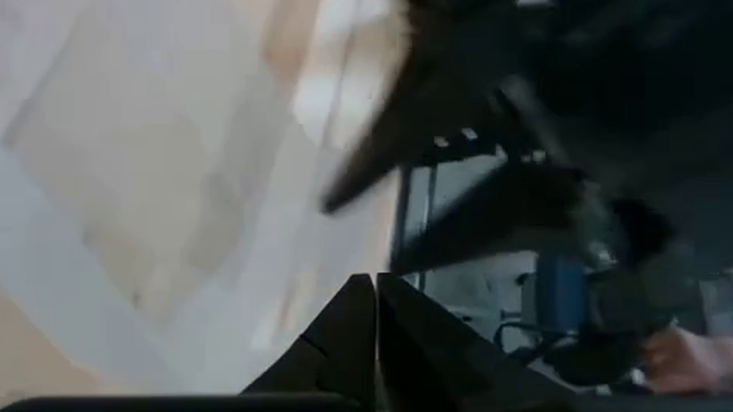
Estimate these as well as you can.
Question: distance camera the surface at x=295, y=180
Answer: ~327 mm

Question: Depth estimate for the surface at x=324, y=171, please.
Answer: ~357 mm

Question: Which is closest to the camera between the surface at x=540, y=197 and the surface at x=464, y=352?
Answer: the surface at x=464, y=352

Question: how much behind the surface at x=484, y=216 is the surface at x=268, y=39
Answer: ~130 mm

